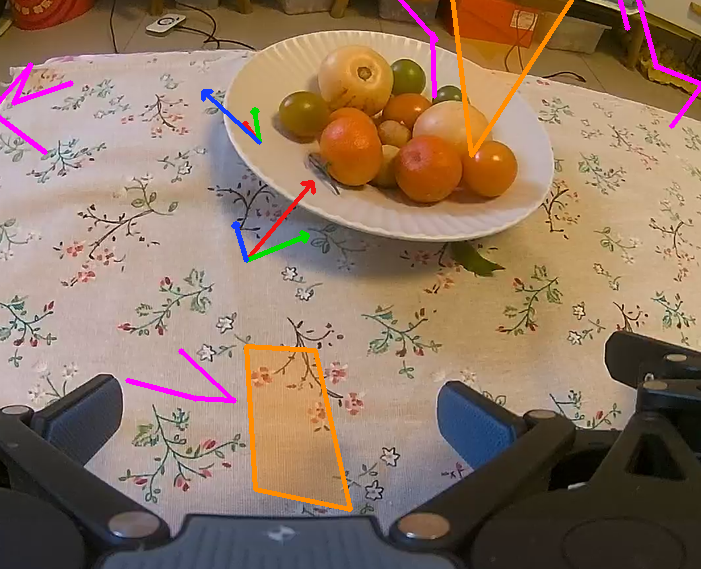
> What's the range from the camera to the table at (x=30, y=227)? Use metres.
Close to 0.247 meters.
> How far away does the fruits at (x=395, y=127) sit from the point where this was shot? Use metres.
The camera is 0.299 meters from the fruits at (x=395, y=127).
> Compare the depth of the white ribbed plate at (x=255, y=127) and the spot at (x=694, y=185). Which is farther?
The spot at (x=694, y=185), it's more distant.
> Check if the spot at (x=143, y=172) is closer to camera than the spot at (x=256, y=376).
Nope
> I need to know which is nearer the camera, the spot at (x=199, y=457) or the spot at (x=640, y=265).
I'd say the spot at (x=199, y=457).
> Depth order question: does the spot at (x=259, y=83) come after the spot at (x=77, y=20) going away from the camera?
Nope
